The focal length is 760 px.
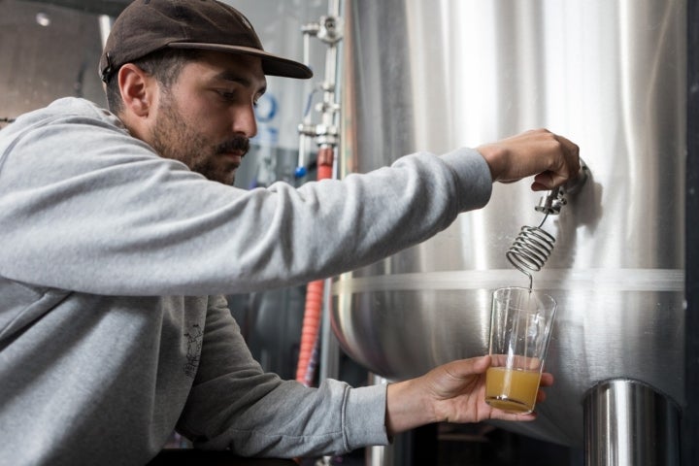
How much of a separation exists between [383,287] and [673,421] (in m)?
0.37

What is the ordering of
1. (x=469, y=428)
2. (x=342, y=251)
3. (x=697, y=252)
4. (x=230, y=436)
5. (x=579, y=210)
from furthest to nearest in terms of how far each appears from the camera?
(x=469, y=428) → (x=230, y=436) → (x=579, y=210) → (x=342, y=251) → (x=697, y=252)

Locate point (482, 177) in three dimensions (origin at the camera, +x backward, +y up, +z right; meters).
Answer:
(-0.65, 0.05, 0.12)

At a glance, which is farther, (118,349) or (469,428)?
(469,428)

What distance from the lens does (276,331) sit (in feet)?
7.06

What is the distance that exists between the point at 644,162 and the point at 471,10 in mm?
263

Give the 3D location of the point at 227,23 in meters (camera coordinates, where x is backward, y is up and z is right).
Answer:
(-0.85, 0.23, -0.14)

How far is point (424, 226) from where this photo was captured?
0.64 m

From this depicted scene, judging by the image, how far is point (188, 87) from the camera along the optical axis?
0.84 meters

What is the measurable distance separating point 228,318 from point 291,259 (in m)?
0.43

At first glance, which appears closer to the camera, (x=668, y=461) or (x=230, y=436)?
(x=668, y=461)

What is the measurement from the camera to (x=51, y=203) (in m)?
0.61

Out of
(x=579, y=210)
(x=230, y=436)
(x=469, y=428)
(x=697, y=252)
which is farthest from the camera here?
(x=469, y=428)

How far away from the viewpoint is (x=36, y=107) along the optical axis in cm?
183

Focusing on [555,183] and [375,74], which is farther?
[375,74]

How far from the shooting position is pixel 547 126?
76 centimetres

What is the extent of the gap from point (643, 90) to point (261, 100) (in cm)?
158

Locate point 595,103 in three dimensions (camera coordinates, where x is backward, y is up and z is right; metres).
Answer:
(-0.74, 0.13, 0.24)

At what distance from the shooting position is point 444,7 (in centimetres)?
87

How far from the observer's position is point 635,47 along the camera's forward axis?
0.72 meters

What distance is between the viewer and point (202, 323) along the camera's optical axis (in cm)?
91

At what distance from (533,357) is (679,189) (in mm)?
207

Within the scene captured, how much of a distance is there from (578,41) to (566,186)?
15 centimetres
